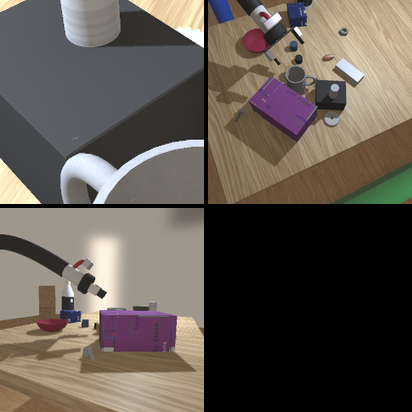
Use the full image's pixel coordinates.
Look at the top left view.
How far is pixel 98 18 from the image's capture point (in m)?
0.268

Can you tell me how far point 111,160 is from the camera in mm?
253

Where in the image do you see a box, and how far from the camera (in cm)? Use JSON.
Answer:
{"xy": [79, 91], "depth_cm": 25.8}

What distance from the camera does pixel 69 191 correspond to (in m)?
0.226

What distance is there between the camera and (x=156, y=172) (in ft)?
0.636
